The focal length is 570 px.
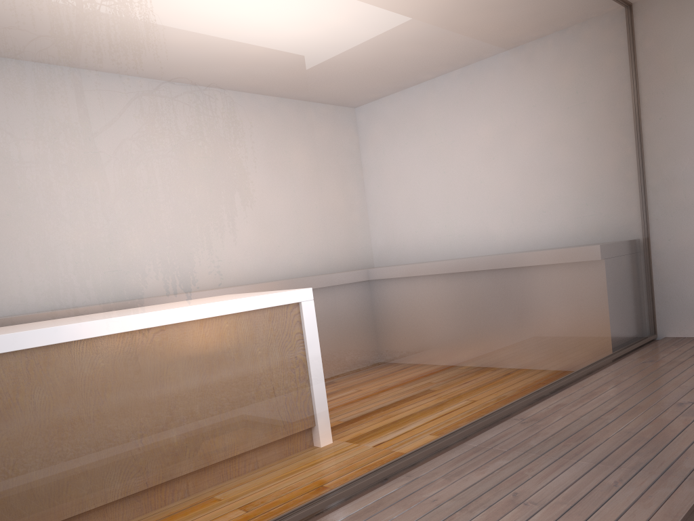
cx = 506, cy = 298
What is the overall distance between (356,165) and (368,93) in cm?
29

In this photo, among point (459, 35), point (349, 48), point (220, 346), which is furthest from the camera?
point (459, 35)

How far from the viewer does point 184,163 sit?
5.46 ft

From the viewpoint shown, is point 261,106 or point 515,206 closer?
point 261,106

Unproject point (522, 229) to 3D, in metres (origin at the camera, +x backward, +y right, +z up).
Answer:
(-3.00, 0.07, 0.37)

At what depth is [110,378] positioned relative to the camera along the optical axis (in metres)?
1.51

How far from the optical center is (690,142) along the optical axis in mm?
4021

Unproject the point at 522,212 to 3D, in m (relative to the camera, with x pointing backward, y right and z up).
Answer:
(-3.01, 0.07, 0.46)

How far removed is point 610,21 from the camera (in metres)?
3.88

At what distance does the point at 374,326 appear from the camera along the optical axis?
2.21 meters

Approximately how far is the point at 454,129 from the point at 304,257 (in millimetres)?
994

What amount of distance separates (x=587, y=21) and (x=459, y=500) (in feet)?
9.97

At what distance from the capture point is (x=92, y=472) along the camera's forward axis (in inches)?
57.9

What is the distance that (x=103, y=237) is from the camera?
1.50 metres

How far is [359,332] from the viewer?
2.15 metres

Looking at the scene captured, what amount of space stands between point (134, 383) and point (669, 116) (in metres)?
3.66

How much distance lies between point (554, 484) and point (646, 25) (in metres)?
3.45

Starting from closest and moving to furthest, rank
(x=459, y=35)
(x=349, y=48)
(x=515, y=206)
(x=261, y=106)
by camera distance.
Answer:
(x=261, y=106) → (x=349, y=48) → (x=459, y=35) → (x=515, y=206)

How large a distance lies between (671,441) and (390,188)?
1.51 meters

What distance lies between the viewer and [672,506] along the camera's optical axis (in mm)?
1715

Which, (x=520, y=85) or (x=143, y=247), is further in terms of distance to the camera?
(x=520, y=85)

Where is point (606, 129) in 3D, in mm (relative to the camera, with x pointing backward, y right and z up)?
(-3785, 635, 1127)

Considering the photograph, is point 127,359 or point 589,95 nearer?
point 127,359
